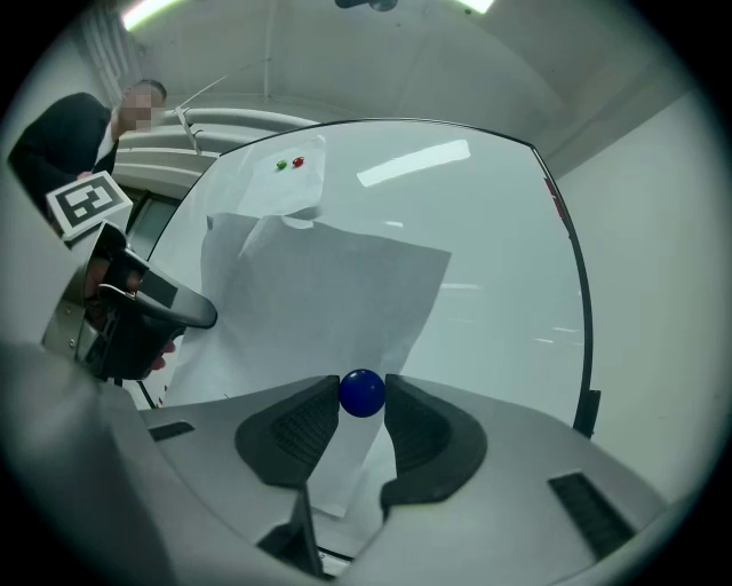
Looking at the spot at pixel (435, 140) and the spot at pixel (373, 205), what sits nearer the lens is the spot at pixel (373, 205).
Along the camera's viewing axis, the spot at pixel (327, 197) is 273 mm out.
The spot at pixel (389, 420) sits 98 mm from the camera.
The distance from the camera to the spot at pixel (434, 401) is 68 mm.
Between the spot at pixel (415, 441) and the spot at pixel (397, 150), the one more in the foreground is the spot at pixel (415, 441).
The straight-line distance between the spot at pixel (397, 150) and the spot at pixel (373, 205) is 172 mm.
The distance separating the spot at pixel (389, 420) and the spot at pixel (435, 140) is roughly 486 mm.
